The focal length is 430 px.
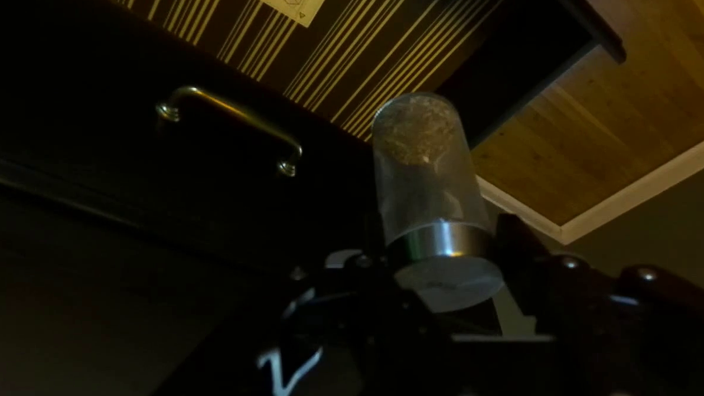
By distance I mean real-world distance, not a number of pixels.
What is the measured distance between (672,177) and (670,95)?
510mm

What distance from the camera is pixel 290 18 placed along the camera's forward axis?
545 millimetres

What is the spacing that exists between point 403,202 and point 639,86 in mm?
1657

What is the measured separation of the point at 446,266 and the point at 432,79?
0.508m

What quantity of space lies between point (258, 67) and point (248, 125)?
30.8 centimetres

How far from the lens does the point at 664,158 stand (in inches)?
69.92

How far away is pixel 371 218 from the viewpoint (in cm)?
15.9

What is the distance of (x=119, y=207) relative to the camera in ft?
0.823

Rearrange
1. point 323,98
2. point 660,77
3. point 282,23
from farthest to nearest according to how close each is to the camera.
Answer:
point 660,77, point 323,98, point 282,23

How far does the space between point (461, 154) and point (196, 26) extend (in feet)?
1.580

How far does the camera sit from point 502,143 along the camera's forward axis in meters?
1.688

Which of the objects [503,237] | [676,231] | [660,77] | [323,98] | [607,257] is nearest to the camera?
[503,237]

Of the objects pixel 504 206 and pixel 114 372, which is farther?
pixel 504 206

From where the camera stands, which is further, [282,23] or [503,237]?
[282,23]

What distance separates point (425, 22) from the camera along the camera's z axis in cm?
55.4

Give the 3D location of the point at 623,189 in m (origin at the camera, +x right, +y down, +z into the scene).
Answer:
(1.225, -0.040, 1.932)

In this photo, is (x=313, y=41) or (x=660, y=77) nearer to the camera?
(x=313, y=41)

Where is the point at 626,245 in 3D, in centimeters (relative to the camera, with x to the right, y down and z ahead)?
(123.8, 21.6, 193.6)

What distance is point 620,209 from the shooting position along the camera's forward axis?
194.3cm

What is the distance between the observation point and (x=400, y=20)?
1.810 ft

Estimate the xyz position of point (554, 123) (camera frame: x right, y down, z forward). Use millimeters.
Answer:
(758, -278, 1608)

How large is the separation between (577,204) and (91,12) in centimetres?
209.5

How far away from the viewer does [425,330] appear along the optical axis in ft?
0.291
